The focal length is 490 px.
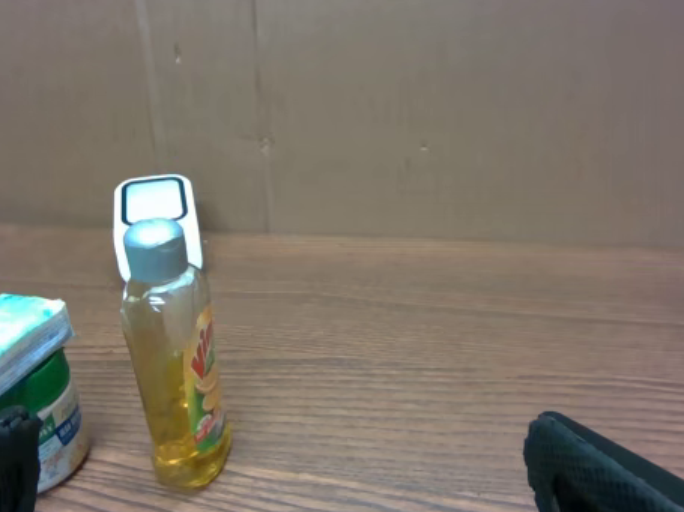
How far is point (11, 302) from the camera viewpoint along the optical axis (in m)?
0.273

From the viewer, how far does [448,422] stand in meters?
0.347

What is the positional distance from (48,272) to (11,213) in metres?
0.236

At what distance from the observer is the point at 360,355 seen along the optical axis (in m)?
0.415

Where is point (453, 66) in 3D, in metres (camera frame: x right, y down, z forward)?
(0.119, -0.206, 0.541)

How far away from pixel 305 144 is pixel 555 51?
11.20 inches

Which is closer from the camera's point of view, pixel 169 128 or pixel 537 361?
pixel 537 361

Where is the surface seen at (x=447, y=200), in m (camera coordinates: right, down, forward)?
(0.126, -0.068, 0.606)

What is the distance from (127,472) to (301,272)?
11.44 inches

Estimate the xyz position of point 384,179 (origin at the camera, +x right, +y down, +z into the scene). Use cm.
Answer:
(5.0, -9.4, 60.4)

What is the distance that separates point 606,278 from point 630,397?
0.625ft

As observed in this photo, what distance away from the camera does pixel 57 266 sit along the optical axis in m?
0.558

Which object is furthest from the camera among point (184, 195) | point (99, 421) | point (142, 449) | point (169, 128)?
point (169, 128)

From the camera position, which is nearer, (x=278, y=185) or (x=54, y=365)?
(x=54, y=365)

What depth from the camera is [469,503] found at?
0.951 feet

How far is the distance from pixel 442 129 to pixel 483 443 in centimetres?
36.1

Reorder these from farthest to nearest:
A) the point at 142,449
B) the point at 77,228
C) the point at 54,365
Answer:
the point at 77,228 → the point at 142,449 → the point at 54,365

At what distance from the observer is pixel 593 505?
80 millimetres

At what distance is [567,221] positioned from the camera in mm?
601

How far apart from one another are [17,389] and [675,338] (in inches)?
19.64

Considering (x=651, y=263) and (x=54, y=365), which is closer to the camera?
(x=54, y=365)

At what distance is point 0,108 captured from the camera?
62.6 centimetres

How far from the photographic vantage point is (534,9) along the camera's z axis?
511 millimetres
